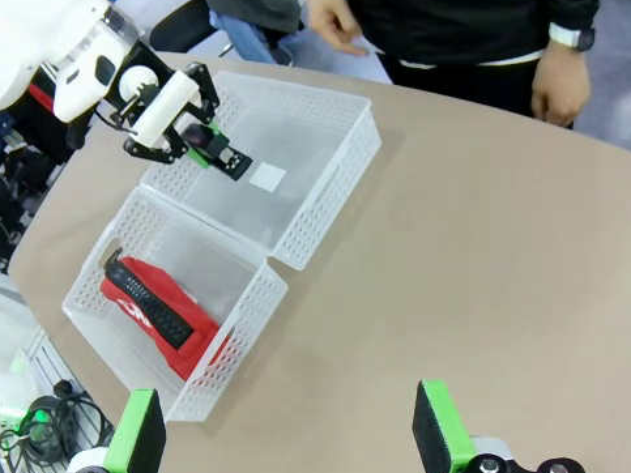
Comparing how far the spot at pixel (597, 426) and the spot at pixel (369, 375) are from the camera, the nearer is the spot at pixel (597, 426).
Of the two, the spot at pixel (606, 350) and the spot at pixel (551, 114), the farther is the spot at pixel (551, 114).
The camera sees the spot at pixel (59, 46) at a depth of 389 millimetres.
